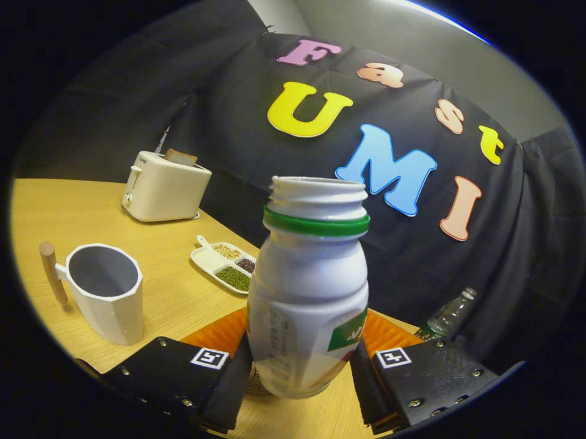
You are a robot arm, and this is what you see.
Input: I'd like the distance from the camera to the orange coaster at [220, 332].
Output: 3.6 inches
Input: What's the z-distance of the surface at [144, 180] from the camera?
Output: 13.8 inches
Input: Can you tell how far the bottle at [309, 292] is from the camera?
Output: 2.7 inches
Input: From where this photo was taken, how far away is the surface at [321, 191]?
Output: 2.7 inches
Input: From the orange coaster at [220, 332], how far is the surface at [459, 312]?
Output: 14.9 inches
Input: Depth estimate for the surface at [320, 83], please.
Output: 24.8 inches
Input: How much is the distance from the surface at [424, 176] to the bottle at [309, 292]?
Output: 28.9 inches
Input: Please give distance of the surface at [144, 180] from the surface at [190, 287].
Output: 11.5 inches
